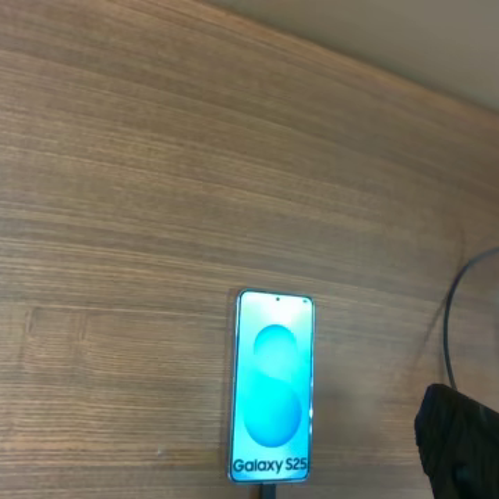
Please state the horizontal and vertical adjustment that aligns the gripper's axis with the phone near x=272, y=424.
Right 2.1 inches, down 8.1 inches
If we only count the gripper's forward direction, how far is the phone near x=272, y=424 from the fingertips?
~7.3 inches
